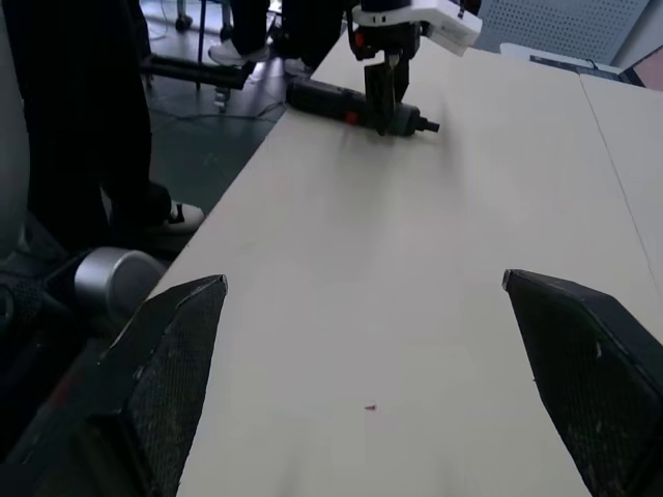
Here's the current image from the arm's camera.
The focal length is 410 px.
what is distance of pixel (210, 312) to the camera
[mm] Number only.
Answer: 91
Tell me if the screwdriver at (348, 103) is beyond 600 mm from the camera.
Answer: no
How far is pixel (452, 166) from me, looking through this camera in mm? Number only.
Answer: 428
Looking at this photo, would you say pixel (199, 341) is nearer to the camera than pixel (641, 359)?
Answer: no
